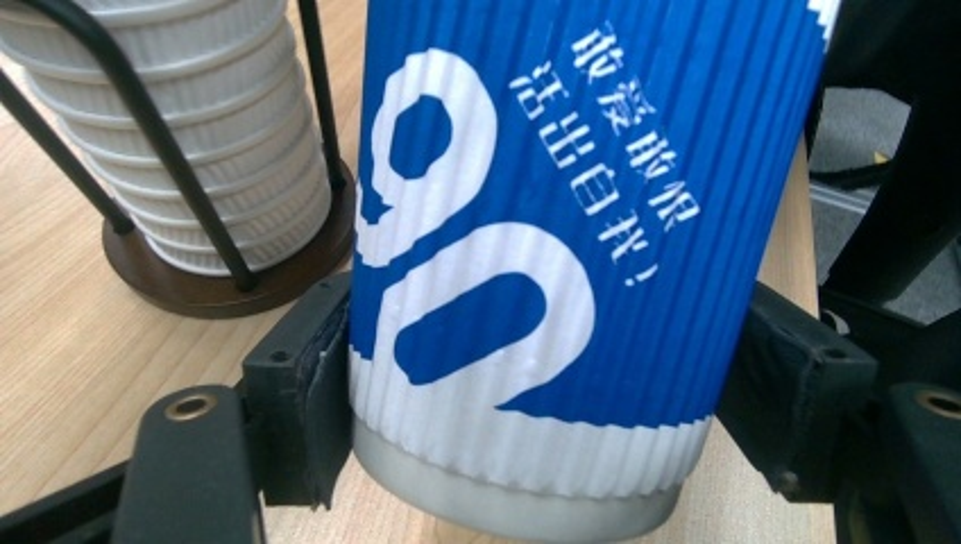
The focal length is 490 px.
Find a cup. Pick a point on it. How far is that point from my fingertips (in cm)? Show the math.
Where the fingertips would meet: at (523, 305), depth ~ 11.4 cm
Cup: at (581, 125), depth ~ 5.2 cm
Forward = object depth - fingertip depth = 5.2 - 11.4 = -6.2 cm
Right of the fingertips ~ 0.1 cm
Down from the fingertips ~ -2.3 cm
Distance = sqrt(forward**2 + right**2 + down**2) = sqrt((-6.2)**2 + 0.1**2 + (-2.3)**2) = 6.6 cm
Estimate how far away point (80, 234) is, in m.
0.220
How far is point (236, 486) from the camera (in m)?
0.051
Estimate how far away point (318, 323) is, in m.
0.077
